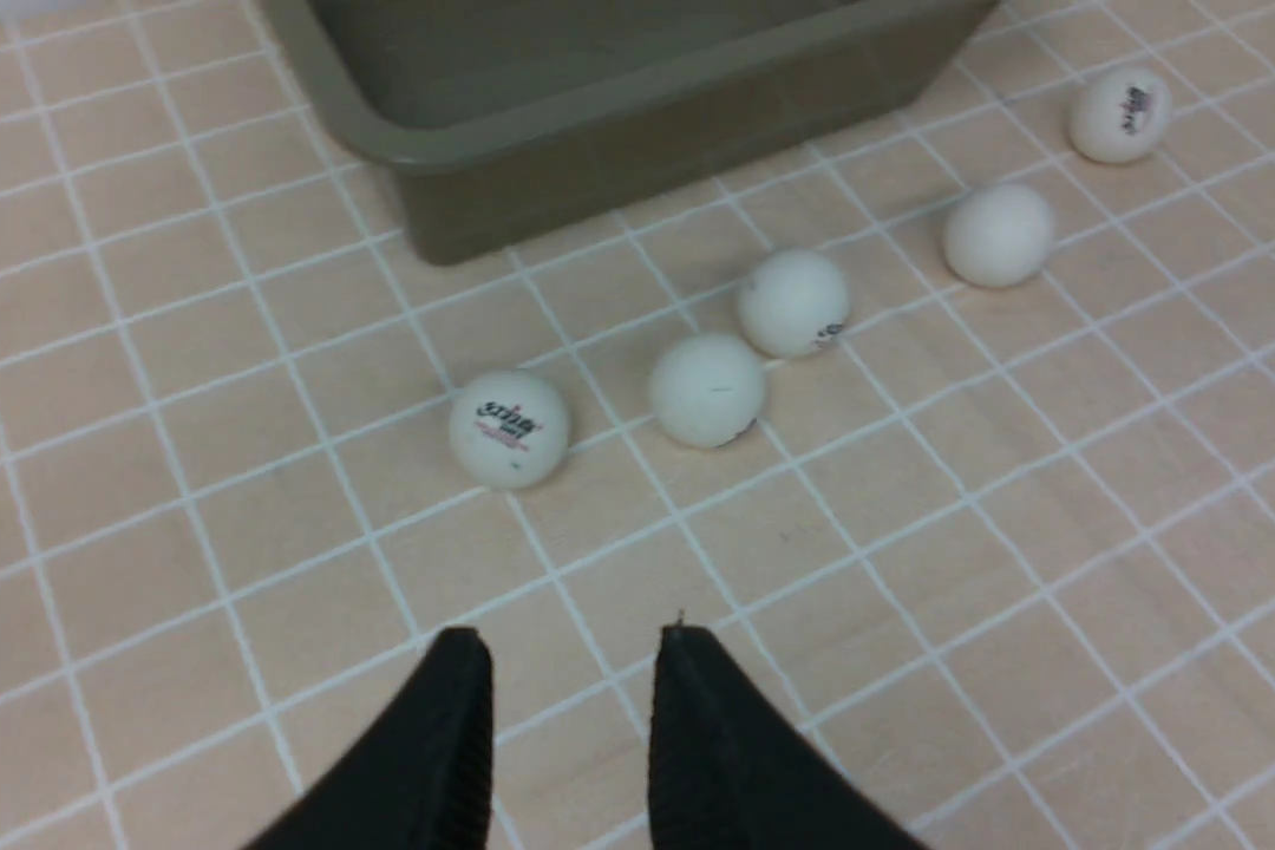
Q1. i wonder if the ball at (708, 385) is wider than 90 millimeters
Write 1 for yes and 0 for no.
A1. 0

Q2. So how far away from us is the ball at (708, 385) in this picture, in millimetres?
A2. 341 millimeters.

